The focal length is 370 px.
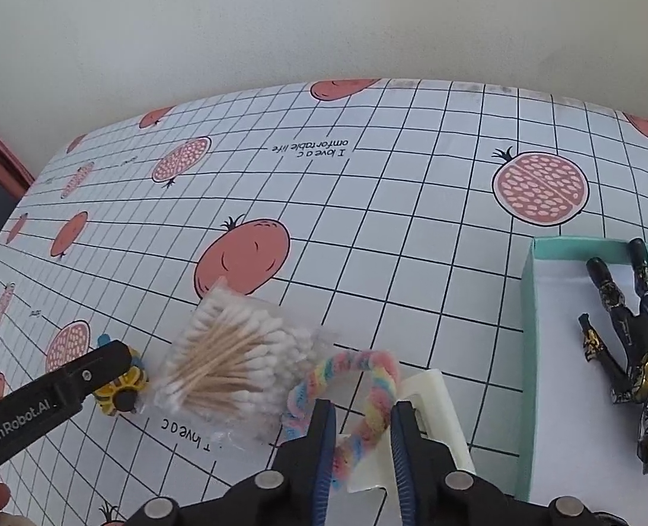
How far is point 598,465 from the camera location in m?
0.104

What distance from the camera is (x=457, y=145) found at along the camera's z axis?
0.785 feet

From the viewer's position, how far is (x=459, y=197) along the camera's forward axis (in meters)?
0.212

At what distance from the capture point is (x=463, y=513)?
59 millimetres

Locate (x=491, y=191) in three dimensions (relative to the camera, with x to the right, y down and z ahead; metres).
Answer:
(0.102, -0.047, 0.207)

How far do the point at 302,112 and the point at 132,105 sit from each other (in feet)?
1.550

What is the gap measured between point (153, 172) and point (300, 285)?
0.256 metres

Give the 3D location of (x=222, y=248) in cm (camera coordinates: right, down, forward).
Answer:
(-7.1, -1.1, 25.0)

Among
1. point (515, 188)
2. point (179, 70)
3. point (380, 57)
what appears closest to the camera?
point (515, 188)

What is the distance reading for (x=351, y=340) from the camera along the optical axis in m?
0.180

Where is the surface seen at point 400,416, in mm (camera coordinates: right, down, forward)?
(23, 46, 102)

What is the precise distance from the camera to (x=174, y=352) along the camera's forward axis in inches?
7.26

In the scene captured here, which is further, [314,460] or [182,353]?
[182,353]

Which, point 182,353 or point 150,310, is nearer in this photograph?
point 182,353

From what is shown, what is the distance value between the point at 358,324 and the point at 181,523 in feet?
0.449

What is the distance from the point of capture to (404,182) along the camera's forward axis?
0.761 feet

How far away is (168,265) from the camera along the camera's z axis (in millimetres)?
260

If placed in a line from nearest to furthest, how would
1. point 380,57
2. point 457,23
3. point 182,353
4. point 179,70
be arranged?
point 182,353, point 457,23, point 380,57, point 179,70

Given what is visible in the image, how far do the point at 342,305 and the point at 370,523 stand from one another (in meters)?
0.111

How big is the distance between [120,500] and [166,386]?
9.4 centimetres

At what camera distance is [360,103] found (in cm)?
30.3

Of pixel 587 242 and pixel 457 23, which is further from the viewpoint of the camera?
pixel 457 23

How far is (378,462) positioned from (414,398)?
2.8 cm
